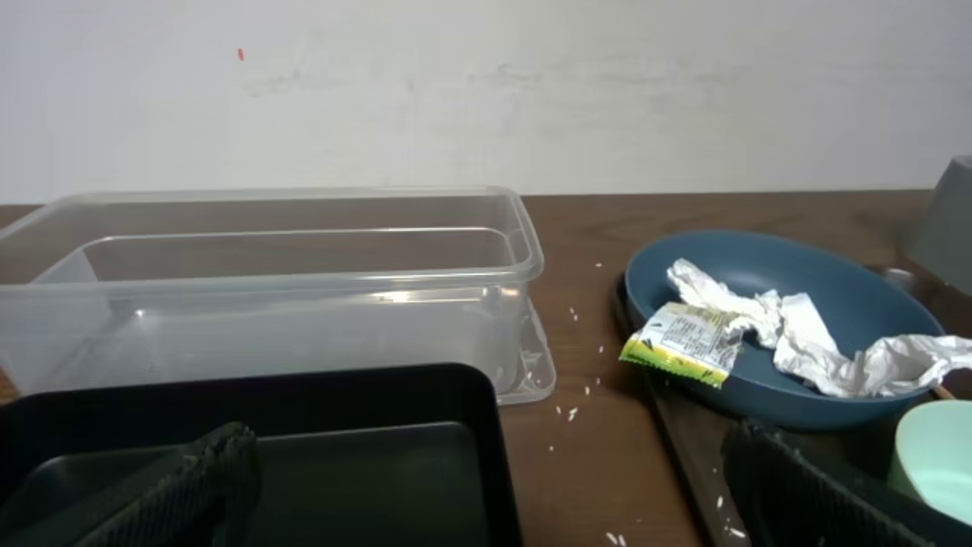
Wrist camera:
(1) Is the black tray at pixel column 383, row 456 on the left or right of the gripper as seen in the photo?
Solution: left
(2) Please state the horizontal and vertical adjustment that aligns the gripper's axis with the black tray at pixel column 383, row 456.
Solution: left 6.1 cm / down 14.6 cm
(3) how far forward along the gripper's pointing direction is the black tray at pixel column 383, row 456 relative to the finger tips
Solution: 13.7 cm
